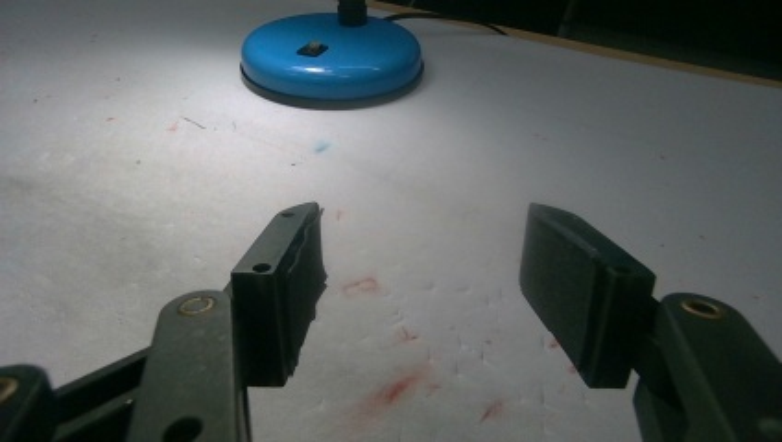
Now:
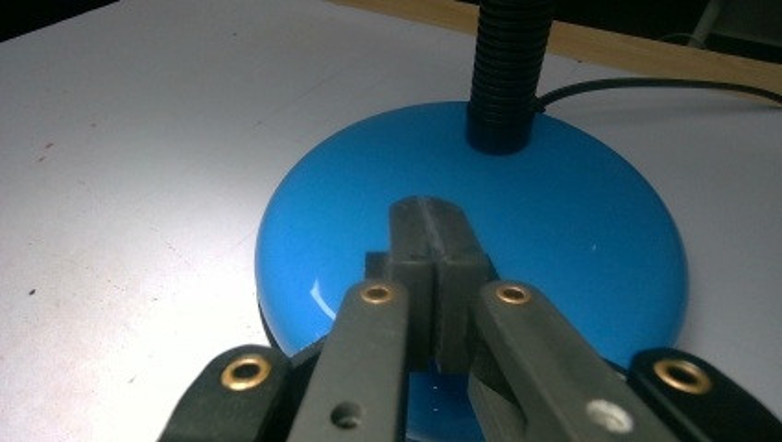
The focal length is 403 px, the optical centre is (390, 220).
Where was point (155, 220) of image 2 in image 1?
[176, 62]
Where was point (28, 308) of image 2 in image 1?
[118, 84]
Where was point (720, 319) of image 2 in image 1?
[439, 83]
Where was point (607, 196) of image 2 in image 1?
[394, 36]
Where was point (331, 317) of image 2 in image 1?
[277, 60]
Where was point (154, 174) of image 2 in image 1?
[168, 48]
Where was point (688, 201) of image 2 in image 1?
[443, 58]
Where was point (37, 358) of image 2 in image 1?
[132, 96]
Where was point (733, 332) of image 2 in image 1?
[442, 86]
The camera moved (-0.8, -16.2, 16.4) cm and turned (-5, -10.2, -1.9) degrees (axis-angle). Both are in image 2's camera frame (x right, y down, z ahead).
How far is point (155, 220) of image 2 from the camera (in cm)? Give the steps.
Match in image 1: (176, 62)
Lens distortion: small
Corrected for the turn = (176, 62) rotated by (5, 10.2, 1.9) degrees = (260, 28)
Shift in y = 28 - 220 = -192 px
Pixels from centre = 28 - 220 = -192 px
Depth = (focal length · move down - pixels from centre · move ahead) / shift = (403 · (-16.2) - (-192) · 16.4) / (-192) = (-6528.6 - (-3148.8)) / (-192) = -3379.8 / (-192) = 17.6 cm
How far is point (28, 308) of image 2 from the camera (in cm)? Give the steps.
Match in image 1: (118, 84)
Lens distortion: small
Corrected for the turn = (118, 84) rotated by (5, 10.2, 1.9) degrees = (210, 51)
Shift in y = 51 - 308 = -257 px
Pixels from centre = 51 - 220 = -169 px
Depth = (focal length · move down - pixels from centre · move ahead) / shift = (403 · (-16.2) - (-169) · 16.4) / (-257) = (-6528.6 - (-2771.6)) / (-257) = -3757 / (-257) = 14.6 cm
